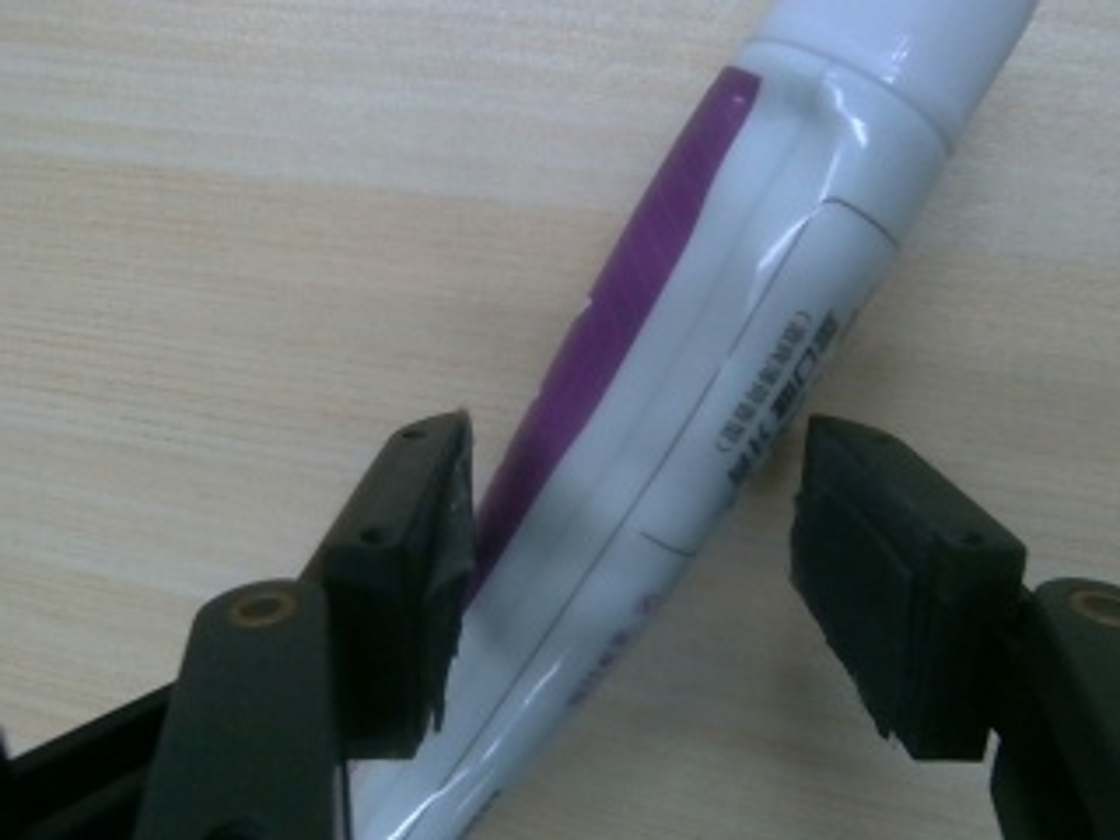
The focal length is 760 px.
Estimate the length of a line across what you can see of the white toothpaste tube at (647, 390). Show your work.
Physical size: about 3.0 cm
Edges: (565, 341), (760, 458)
Size in pixels = sqrt((760 - 565)^2 + (458 - 341)^2) = 227 px
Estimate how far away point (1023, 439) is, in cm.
11.2
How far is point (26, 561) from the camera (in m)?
0.163
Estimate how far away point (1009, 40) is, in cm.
8.5
